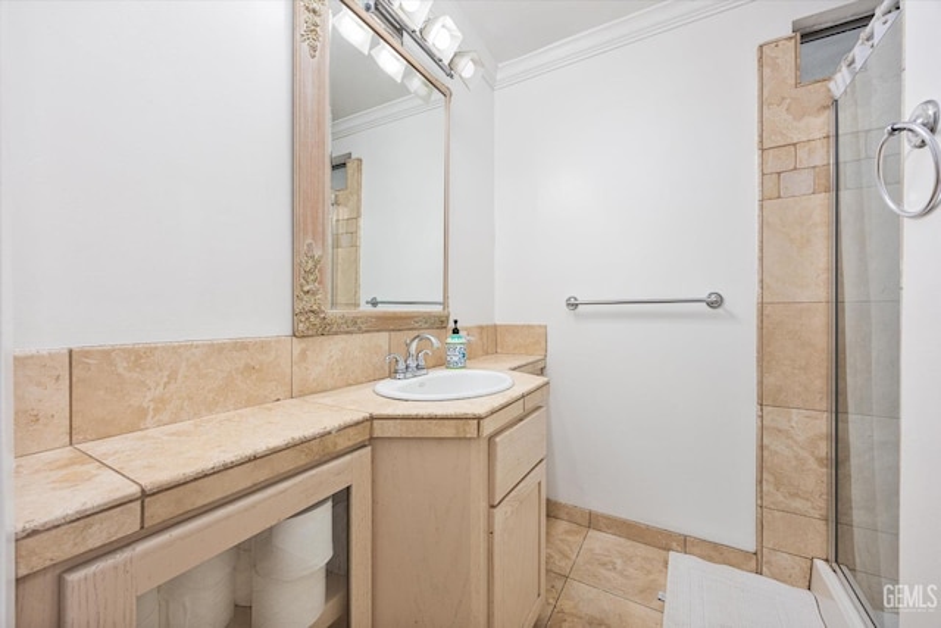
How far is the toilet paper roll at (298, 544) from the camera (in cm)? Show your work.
Opposite edges: (254, 569), (333, 529)
True size ≈ 16.0 cm
Apparent size = √((333 − 254)² + (569 − 529)²) = 89 px
Focal length ≈ 380 px
Distance from the camera = focal length × true size / apparent size = 380 × 16.0 / 89 = 68.3 cm
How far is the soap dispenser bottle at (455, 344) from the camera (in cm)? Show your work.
Opposite edges: (456, 319), (456, 368)
True size ≈ 18.9 cm
Apparent size = 368 − 319 = 49 px
Distance from the camera = focal length × true size / apparent size = 380 × 18.9 / 49 = 146.6 cm
